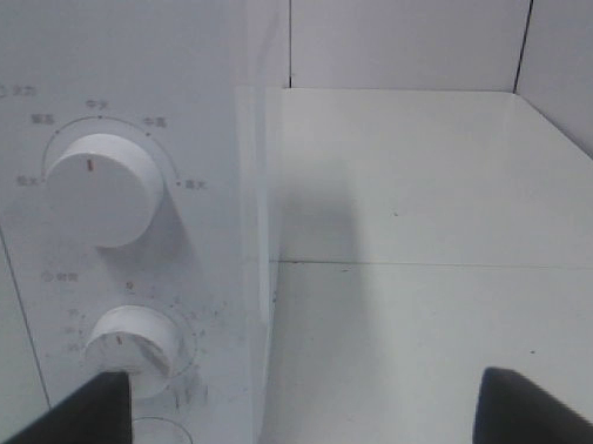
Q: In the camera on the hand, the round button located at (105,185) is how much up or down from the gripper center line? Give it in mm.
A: Up 25 mm
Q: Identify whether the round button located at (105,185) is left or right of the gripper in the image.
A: Left
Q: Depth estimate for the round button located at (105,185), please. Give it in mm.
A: 199 mm
